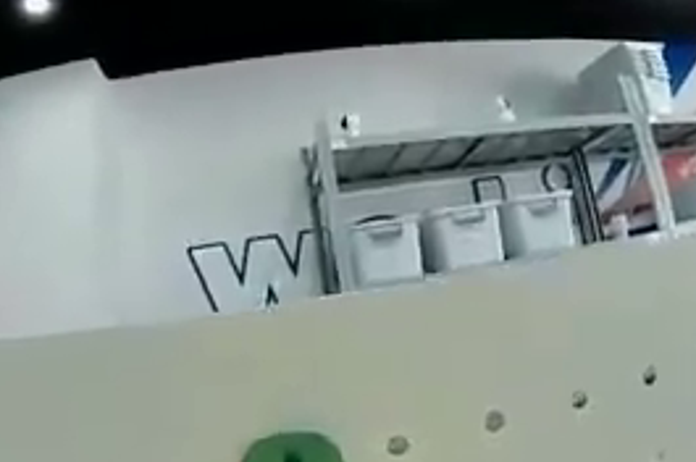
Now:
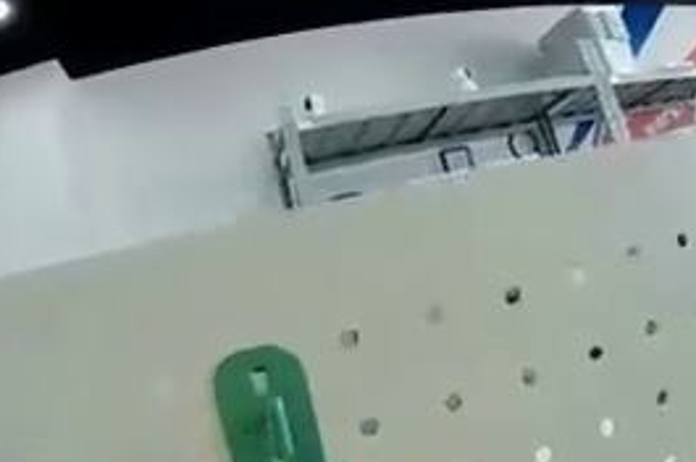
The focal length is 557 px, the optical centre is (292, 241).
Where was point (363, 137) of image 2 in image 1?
[397, 161]
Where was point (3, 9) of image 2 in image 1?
[43, 3]
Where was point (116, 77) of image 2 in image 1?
[154, 80]
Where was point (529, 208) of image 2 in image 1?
[603, 302]
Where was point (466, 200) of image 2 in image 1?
[538, 291]
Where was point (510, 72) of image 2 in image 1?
[548, 104]
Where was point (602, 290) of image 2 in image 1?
[668, 393]
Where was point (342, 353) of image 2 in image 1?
[385, 457]
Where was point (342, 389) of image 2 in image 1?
out of view
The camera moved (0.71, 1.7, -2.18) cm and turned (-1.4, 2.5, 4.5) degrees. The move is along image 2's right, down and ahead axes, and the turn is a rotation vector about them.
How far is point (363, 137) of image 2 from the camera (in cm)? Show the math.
Match in image 1: (397, 161)
Lens distortion: small
With the camera's turn undone = (397, 161) rotated by (1.4, -2.5, -4.5) degrees = (365, 141)
Parallax in y = 141 − 137 = 4 px, too small to triangulate
Depth by eye ≈ 239.4 cm
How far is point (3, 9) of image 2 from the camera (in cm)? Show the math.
Match in image 1: (43, 3)
Lens distortion: too large to triangulate
Depth by eye ≈ 221.1 cm
